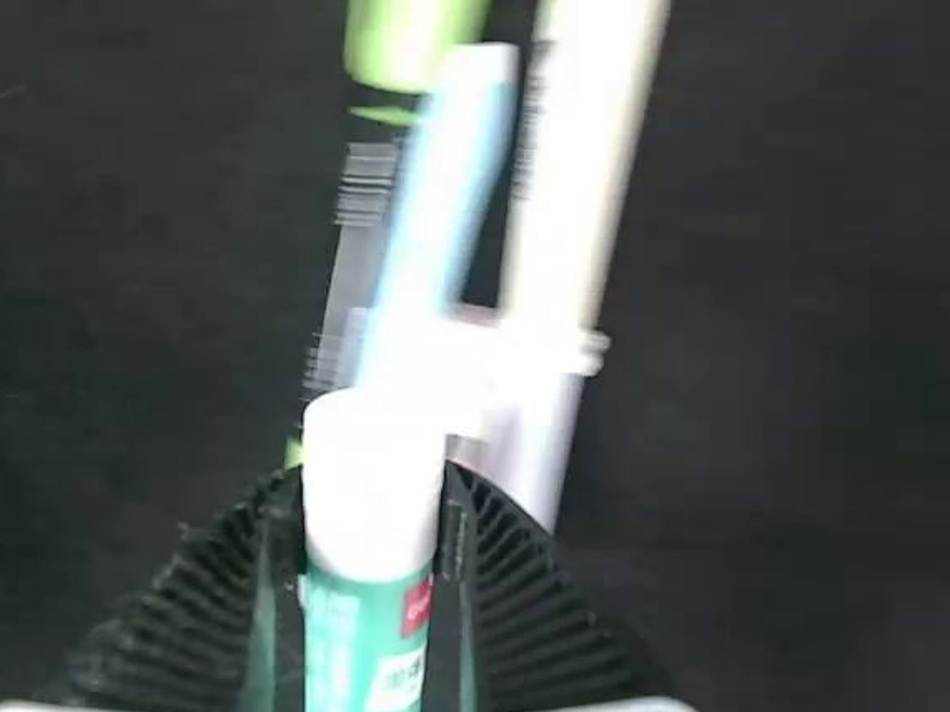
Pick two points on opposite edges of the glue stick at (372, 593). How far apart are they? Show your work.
Real size ≈ 2.1 cm
Endpoints: (305, 593), (430, 593)
Size in the image = 430 - 305 = 125 px
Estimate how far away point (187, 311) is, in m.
0.16
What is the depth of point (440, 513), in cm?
12.7
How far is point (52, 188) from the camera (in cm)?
15.1
